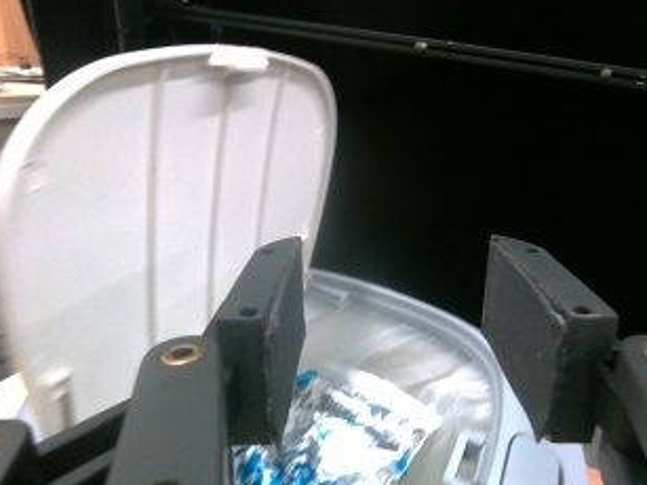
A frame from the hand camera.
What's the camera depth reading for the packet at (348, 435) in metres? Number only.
0.257
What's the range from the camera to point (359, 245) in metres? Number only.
1.403
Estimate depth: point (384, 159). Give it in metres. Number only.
1.259
